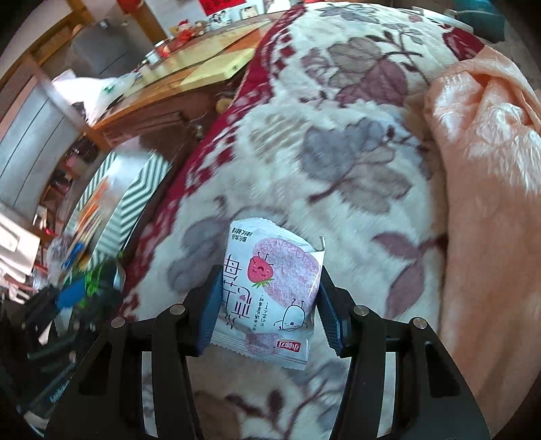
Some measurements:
[request] distance from camera to the point at (x=97, y=290)? Answer in a sentence.
[reply] From the lens, the point at (x=97, y=290) is about 11 cm away.
[request] which one closer to camera, the box at (x=135, y=203) or the point at (x=194, y=99)? Answer in a sentence.
[reply] Of the box at (x=135, y=203) and the point at (x=194, y=99), the one in front from the camera's view is the box at (x=135, y=203).
[request] Which would the camera see as farther away: the point at (x=366, y=90) or the point at (x=222, y=386)? Answer in a sentence.
[reply] Of the point at (x=366, y=90) and the point at (x=222, y=386), the camera is farther from the point at (x=366, y=90).
[request] Tell me how far into the scene the point at (x=143, y=65) sits, measured from the camera. Answer in a sentence.
[reply] In camera coordinates, the point at (x=143, y=65) has a depth of 89 cm.
[request] Give me the depth of the point at (x=280, y=387). Answer in a sentence.
[reply] The camera sees the point at (x=280, y=387) at a depth of 12 cm.
